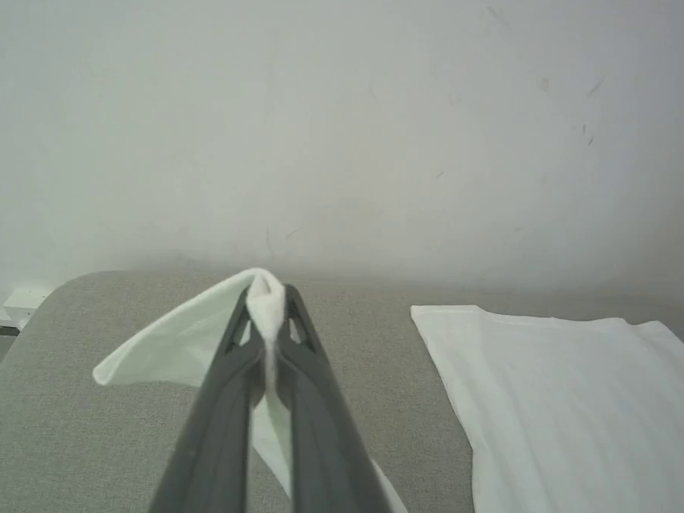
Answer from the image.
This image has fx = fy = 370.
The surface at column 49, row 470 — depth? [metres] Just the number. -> 0.288
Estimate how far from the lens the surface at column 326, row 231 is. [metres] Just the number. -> 0.613
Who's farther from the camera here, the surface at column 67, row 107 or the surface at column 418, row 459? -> surface at column 67, row 107
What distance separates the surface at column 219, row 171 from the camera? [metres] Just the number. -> 0.533
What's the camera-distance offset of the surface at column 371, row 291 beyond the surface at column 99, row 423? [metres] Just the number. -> 0.217
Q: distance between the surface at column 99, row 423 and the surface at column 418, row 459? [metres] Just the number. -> 0.301
